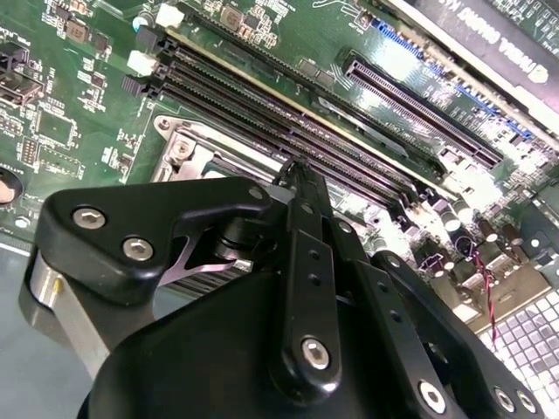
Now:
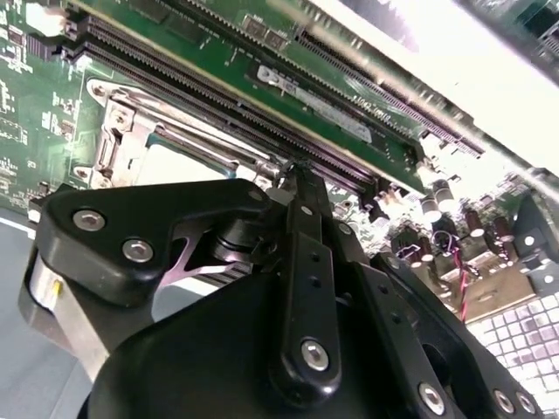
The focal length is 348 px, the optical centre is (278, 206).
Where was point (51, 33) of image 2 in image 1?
[145, 74]
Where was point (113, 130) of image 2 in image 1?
[171, 161]
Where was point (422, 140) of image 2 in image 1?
[441, 157]
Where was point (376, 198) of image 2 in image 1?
[406, 210]
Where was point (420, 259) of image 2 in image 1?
[443, 268]
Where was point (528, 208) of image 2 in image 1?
[531, 213]
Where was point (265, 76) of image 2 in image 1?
[324, 103]
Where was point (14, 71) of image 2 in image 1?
[88, 110]
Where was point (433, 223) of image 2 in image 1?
[453, 233]
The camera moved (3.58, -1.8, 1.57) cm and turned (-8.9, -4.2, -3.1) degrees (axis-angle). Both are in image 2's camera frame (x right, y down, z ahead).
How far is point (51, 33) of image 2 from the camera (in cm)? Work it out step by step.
Same point in image 1: (145, 74)
Lens distortion: small
Corrected for the turn = (145, 74) rotated by (8.9, 4.2, 3.1) degrees = (174, 5)
Disparity in x = 174 - 51 = 123 px
Pixels from centre = 174 - 278 = -104 px
Depth = (focal length * move right - pixels from centre * move ahead) / disparity = (348 * 3.58 - (-104) * 1.57) / 123 = (1245.84 - (-163.28)) / 123 = 1409.12 / 123 = 11.5 cm
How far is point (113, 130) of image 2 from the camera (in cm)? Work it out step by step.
Same point in image 1: (171, 161)
Lens distortion: small
Corrected for the turn = (171, 161) rotated by (8.9, 4.2, 3.1) degrees = (199, 101)
Disparity in x = 199 - 113 = 86 px
Pixels from centre = 199 - 278 = -79 px
Depth = (focal length * move right - pixels from centre * move ahead) / disparity = (348 * 3.58 - (-79) * 1.57) / 86 = (1245.84 - (-124.03)) / 86 = 1369.87 / 86 = 15.9 cm
